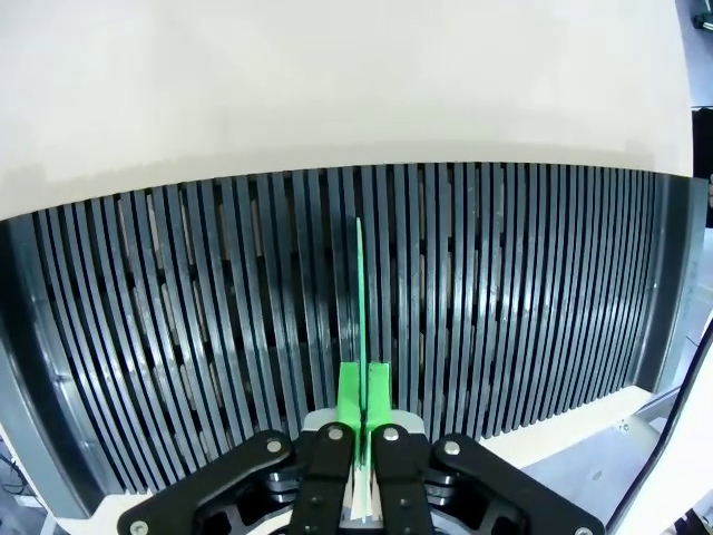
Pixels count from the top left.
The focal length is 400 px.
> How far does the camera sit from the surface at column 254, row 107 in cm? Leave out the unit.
17.9
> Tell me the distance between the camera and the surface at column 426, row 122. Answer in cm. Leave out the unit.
20.1
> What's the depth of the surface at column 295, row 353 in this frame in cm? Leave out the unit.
19.9
